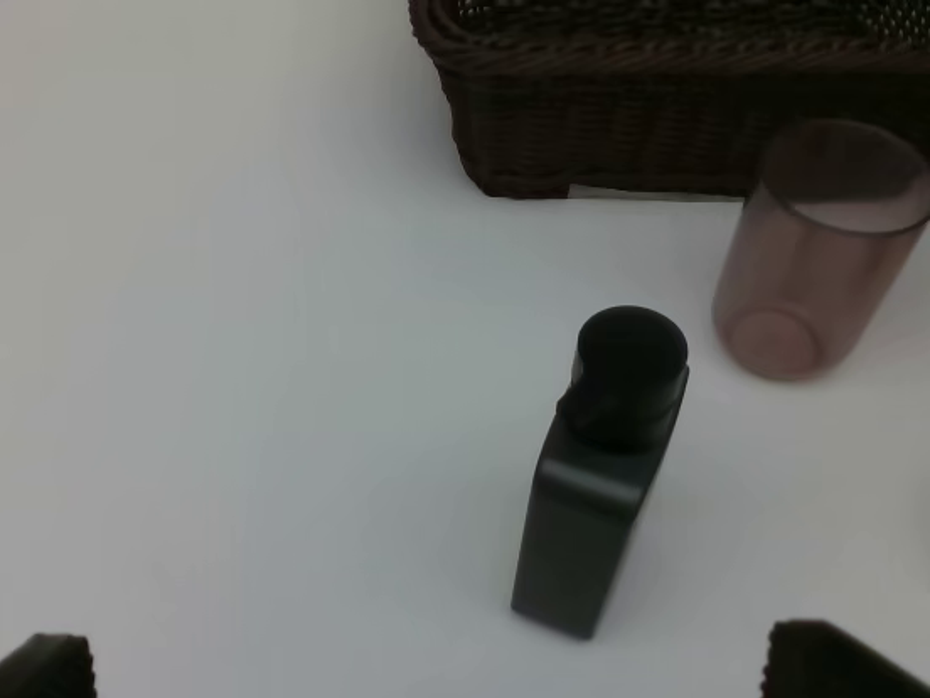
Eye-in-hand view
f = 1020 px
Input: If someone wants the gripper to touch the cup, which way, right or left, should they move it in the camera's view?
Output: right
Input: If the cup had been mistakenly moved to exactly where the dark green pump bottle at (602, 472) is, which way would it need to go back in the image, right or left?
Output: right
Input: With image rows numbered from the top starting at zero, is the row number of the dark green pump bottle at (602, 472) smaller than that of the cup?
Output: no
